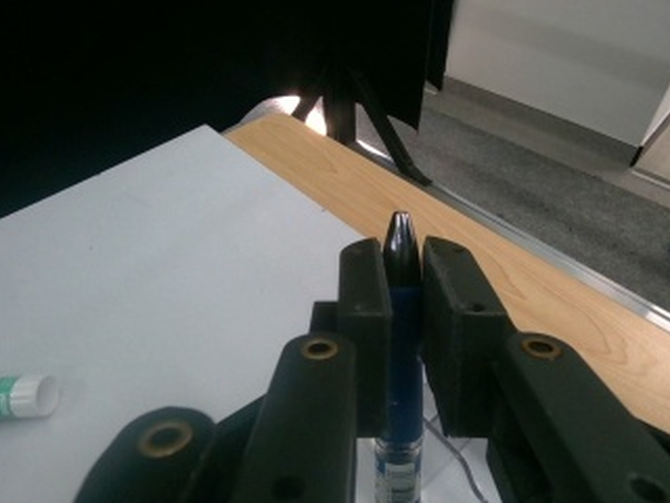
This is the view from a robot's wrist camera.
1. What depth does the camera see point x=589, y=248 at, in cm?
119.8 centimeters.
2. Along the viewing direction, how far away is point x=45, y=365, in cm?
31.6 centimeters.
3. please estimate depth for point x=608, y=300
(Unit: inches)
13.6 inches.
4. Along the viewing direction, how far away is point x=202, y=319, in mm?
333 millimeters.
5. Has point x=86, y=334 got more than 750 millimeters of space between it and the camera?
No.
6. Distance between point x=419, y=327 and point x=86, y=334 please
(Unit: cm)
30.7 centimeters.
